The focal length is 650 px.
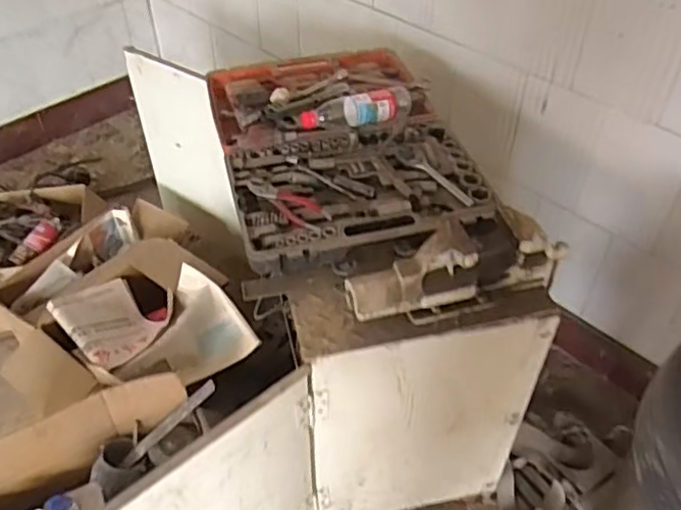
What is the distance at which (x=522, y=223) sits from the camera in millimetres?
1020

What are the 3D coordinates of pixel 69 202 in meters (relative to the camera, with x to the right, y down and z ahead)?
(-0.969, -0.188, 2.334)

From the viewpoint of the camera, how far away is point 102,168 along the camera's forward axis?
269.1 cm

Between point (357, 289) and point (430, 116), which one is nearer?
point (357, 289)

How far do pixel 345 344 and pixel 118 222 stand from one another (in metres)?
1.174

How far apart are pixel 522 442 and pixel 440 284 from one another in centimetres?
81.6

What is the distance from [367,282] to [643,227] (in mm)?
878

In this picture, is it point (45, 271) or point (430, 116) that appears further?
point (45, 271)

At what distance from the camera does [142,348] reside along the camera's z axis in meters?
1.554

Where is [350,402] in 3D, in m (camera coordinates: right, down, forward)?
(0.017, 0.253, 1.120)

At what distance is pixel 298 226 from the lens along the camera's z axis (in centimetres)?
115.6

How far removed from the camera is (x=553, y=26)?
4.786 feet

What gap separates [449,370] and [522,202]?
2.550ft

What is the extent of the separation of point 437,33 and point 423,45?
0.063 m

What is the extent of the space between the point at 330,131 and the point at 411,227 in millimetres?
341

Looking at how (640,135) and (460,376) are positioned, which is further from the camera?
(640,135)

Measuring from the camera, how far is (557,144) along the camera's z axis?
159.8cm

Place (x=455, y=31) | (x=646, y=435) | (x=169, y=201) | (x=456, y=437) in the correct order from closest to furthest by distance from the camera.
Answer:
(x=646, y=435)
(x=456, y=437)
(x=455, y=31)
(x=169, y=201)

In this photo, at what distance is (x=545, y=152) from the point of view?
162.9 cm

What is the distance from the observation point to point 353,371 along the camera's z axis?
106.7 centimetres

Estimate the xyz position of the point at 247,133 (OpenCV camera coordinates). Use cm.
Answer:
(-19.2, -25.1, 134.2)

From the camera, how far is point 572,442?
1764 mm

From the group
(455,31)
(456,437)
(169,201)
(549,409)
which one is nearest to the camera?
(456,437)
